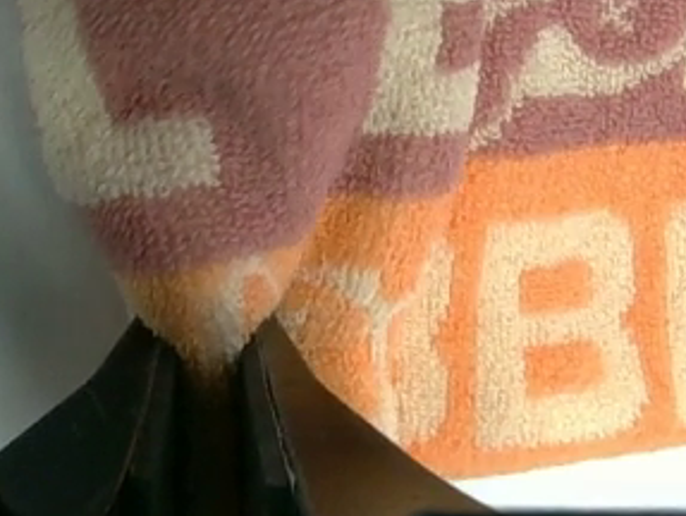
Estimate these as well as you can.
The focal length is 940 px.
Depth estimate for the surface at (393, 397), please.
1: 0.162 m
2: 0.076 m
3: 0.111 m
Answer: 1
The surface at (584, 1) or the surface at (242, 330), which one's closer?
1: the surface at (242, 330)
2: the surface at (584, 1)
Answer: 1
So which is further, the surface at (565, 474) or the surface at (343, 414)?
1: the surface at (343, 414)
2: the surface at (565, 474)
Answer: 2
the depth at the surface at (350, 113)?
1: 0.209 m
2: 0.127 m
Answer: 2
